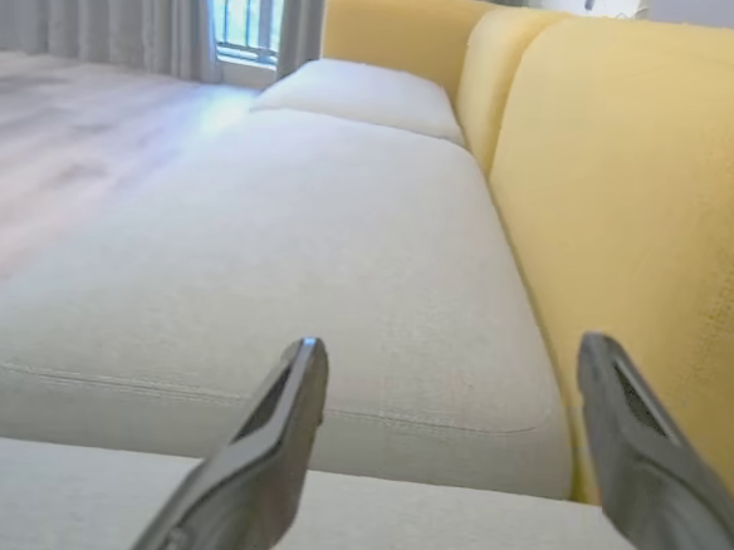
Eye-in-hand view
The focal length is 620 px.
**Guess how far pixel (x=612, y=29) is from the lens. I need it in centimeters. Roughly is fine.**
I'd say 94 cm.

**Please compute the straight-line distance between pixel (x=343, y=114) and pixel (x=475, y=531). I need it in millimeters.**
Best guess: 1317 mm.

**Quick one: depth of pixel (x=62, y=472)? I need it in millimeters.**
About 367 mm.

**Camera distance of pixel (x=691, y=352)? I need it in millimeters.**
Estimated at 440 mm.

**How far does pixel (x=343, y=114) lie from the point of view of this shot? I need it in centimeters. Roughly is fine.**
155 cm from the camera.

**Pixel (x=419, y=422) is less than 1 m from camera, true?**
yes

